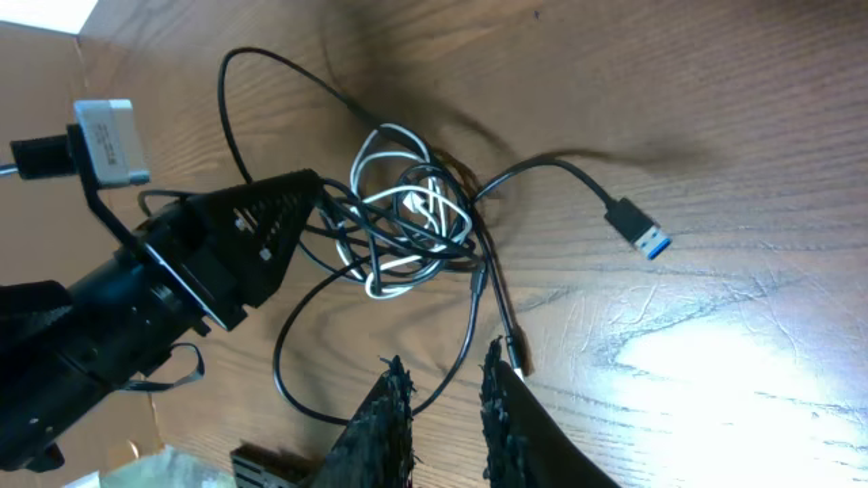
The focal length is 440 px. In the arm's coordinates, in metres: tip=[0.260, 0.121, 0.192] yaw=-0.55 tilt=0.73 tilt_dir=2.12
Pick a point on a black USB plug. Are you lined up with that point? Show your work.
Black USB plug: at (628, 218)
Spot straight below the gripper: (652, 271)
Gap right in the image ≈ -0.015 m
Gap up in the image ≈ 0.030 m
Image right, in the arm's axes = (cos(yaw), sin(yaw)) = (cos(-0.55), sin(-0.55)) = (0.853, -0.523)
Image up, in the arm's axes = (-sin(yaw), cos(yaw)) = (0.523, 0.853)
Move = gap right × image right + gap up × image up = -0.015 × (0.853, -0.523) + 0.030 × (0.523, 0.853) = (0.003, 0.033) m
Goal = tip + move = (0.260, 0.121) + (0.003, 0.033) = (0.263, 0.154) m
Distance to move = √(0.003² + 0.033²) = 0.033 m
Lined up (within 0.02 m)? 0.033 ≥ 0.02, so no
